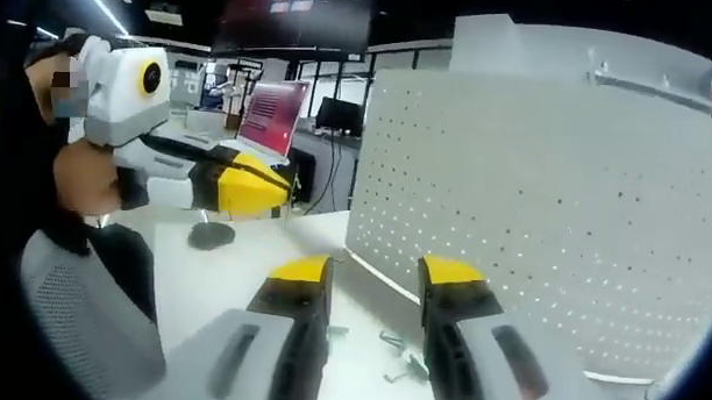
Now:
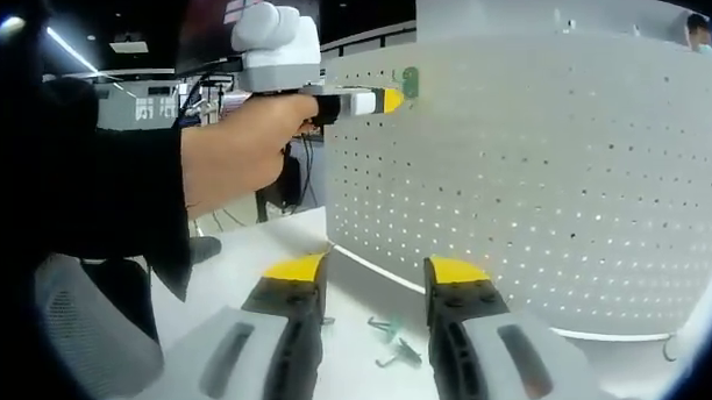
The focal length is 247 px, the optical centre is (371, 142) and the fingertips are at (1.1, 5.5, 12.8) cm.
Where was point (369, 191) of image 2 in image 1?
[388, 202]
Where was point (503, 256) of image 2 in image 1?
[504, 282]
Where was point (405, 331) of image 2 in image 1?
[415, 349]
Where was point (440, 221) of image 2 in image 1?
[452, 241]
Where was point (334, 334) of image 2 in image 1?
[345, 344]
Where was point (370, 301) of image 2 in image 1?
[384, 316]
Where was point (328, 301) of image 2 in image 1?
[335, 305]
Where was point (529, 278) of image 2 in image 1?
[526, 306]
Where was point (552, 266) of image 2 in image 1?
[549, 299]
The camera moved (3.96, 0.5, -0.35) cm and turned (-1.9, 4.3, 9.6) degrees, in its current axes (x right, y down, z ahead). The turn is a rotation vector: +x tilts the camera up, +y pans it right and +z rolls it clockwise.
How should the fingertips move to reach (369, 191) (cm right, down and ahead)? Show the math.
In image 1: (388, 202)
Lens distortion: small
Without the rotation = (388, 202) rotated by (1.9, -4.3, -9.6) degrees = (378, 191)
Parallax in x = 378 − 369 = 9 px, too small to triangulate
Depth by eye ≈ 39.2 cm
Right of the camera = (x − centre x) × depth / focal length = (369 − 371) × 39.2 / 247 = -0.3 cm
Down from the camera = (y − centre y) × depth / focal length = (191 − 142) × 39.2 / 247 = 7.8 cm
From the fingertips = (right, down, depth) − fingertips = (-0.3, 7.8, 39.2) − (1.1, 5.5, 12.8) = (-1.4, 2.3, 26.4) cm
Between the fingers? no
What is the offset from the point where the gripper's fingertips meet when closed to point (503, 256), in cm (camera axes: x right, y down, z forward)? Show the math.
In image 1: (504, 282)
Lens distortion: too large to triangulate
Depth by eye ≈ 24.7 cm
Right of the camera ≈ 16.1 cm
Down from the camera ≈ 13.9 cm
From the fingertips = (right, down, depth) − fingertips = (16.1, 13.9, 24.7) − (1.1, 5.5, 12.8) = (15.0, 8.4, 11.9) cm
Between the fingers? no
